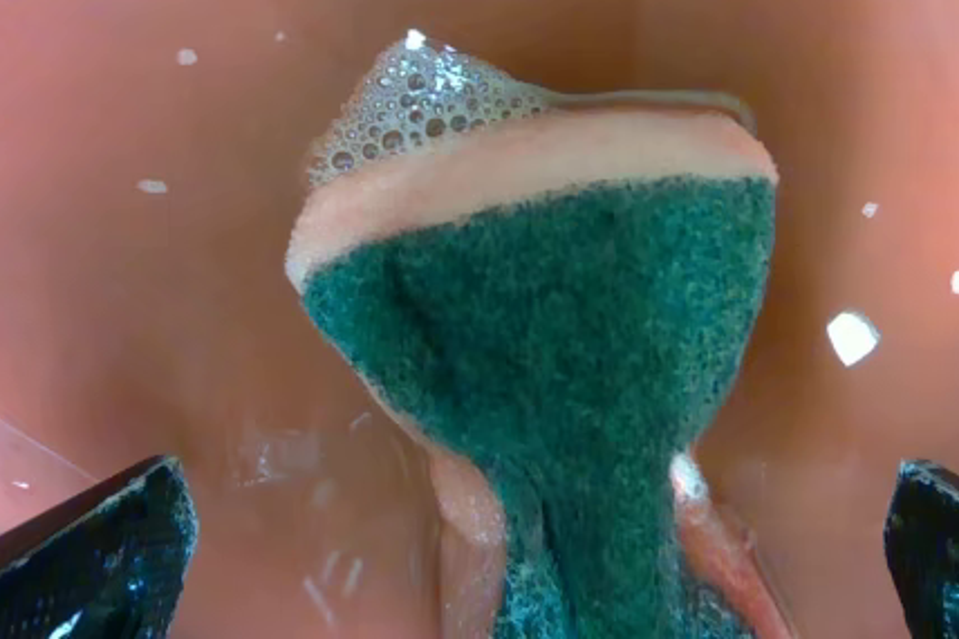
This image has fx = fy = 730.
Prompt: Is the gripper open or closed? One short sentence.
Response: The gripper is open.

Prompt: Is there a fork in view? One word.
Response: No

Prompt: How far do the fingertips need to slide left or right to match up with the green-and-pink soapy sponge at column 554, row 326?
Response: 2mm to the right

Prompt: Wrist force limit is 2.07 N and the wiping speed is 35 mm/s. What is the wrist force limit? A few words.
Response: 2.07 N

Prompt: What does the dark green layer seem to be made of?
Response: Rough scouring-pad fibre

